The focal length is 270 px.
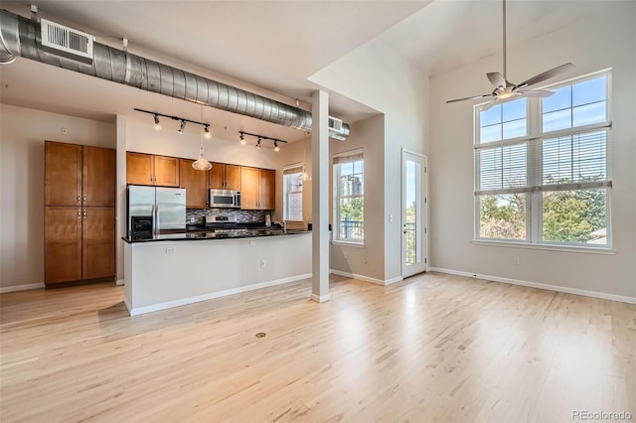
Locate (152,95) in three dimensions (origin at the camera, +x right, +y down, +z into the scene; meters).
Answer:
(-2.45, -1.71, 4.02)

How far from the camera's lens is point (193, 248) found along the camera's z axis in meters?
3.86

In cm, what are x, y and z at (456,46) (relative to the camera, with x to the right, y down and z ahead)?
(248, -297, 487)

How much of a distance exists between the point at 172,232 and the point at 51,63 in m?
3.62

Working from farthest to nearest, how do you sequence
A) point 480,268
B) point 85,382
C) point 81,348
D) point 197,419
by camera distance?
point 480,268 → point 81,348 → point 85,382 → point 197,419

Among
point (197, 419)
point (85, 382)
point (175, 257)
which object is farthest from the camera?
point (175, 257)

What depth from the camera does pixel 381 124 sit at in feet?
16.0

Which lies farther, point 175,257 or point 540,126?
point 540,126

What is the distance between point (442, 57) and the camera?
17.1 feet

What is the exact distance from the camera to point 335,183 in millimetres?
5730

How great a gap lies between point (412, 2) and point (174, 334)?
3.83 meters

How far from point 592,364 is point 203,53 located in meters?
4.70

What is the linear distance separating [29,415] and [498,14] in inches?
263

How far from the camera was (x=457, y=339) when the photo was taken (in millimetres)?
2734

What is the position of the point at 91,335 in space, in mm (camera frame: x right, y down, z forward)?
(-2344, 1283, 2818)

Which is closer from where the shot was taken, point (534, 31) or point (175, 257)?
point (175, 257)

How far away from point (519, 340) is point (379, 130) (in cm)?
363

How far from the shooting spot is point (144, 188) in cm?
506

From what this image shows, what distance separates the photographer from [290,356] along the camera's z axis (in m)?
2.39

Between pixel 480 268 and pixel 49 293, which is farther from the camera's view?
pixel 480 268

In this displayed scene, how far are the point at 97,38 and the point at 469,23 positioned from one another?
5.03 meters

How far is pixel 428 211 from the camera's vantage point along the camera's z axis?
5898mm

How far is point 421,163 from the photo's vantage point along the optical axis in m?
5.75
